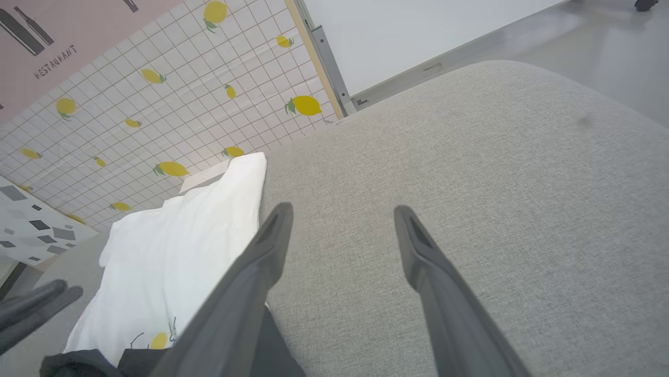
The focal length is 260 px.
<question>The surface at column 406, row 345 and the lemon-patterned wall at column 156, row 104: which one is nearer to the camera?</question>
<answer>Going with the surface at column 406, row 345.</answer>
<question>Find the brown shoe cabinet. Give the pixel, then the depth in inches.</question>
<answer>No brown shoe cabinet in view, so I can't say.</answer>
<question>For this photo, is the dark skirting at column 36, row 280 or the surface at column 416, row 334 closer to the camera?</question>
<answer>No dark skirting in view, so I can't say.</answer>
